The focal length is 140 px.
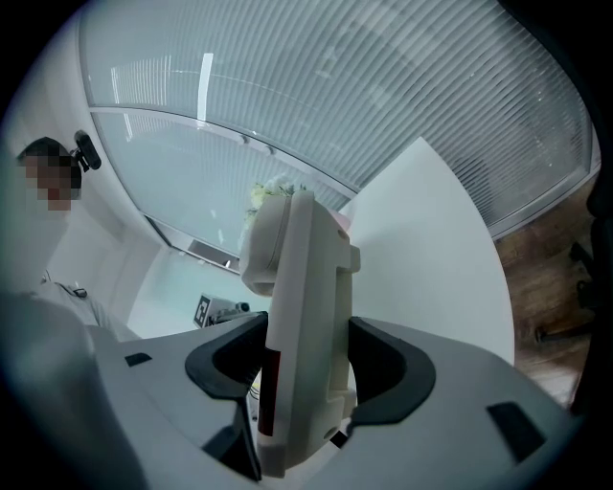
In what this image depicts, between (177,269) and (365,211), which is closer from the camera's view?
(365,211)

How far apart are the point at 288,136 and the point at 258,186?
19.3 cm

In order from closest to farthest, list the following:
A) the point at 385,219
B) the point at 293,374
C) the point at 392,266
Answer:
the point at 293,374, the point at 392,266, the point at 385,219

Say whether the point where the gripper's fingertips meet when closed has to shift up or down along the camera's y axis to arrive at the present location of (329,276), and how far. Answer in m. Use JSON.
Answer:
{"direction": "up", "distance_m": 0.031}

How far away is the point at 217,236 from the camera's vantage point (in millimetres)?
1002

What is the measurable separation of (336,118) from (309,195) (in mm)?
385

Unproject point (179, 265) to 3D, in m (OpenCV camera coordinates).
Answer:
(-1.808, 0.302, 1.661)

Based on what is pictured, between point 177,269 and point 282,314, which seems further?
point 177,269

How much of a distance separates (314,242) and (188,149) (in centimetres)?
71.8

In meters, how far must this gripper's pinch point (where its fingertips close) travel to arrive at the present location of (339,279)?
0.04

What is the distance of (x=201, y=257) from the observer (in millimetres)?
1844

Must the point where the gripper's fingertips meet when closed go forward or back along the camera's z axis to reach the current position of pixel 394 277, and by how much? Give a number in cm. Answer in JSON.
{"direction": "forward", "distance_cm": 11.5}

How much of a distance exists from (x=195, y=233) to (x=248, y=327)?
1330 mm

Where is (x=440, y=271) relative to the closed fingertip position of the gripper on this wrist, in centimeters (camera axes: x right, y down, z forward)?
(18.7, -1.7, 4.5)

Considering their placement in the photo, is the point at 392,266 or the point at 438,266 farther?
the point at 392,266

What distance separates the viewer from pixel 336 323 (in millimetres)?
95

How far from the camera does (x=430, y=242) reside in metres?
0.18

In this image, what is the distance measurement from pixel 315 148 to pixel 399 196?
0.29m

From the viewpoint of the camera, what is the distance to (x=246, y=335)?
0.07 metres

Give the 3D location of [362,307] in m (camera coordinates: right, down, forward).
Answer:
(0.109, 0.123, 0.258)

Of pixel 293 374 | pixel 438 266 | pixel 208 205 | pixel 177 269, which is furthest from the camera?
pixel 177 269

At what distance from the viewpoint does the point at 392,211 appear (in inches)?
10.95

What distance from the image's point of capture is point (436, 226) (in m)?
0.18

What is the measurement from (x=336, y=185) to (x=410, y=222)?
1.019 feet

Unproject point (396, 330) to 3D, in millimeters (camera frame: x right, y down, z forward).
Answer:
(54, 52, 71)

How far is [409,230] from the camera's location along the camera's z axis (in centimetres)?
22.3

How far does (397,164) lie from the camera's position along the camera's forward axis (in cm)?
30.3
